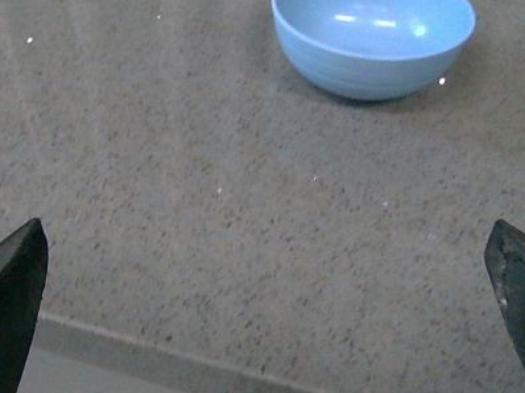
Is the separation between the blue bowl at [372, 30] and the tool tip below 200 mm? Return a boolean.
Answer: False
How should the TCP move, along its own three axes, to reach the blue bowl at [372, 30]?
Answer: Right 116 mm, down 70 mm and forward 313 mm
